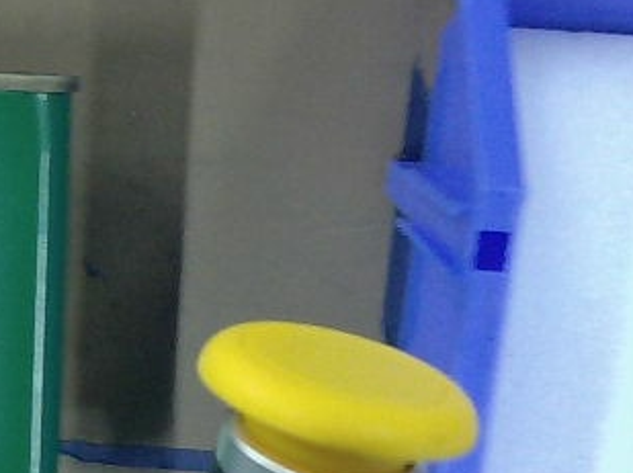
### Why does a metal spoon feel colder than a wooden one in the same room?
Metal conducts heat away from your hand faster than wood does.

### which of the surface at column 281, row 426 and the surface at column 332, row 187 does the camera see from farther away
The surface at column 332, row 187 is further away.

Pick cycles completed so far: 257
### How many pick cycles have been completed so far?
257 pick cycles

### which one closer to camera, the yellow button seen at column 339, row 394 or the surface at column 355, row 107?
The yellow button seen at column 339, row 394 is the nearer one.

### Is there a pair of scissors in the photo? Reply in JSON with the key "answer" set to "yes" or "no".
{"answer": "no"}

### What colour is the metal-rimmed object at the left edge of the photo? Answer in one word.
Green

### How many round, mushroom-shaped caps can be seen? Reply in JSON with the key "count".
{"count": 1}

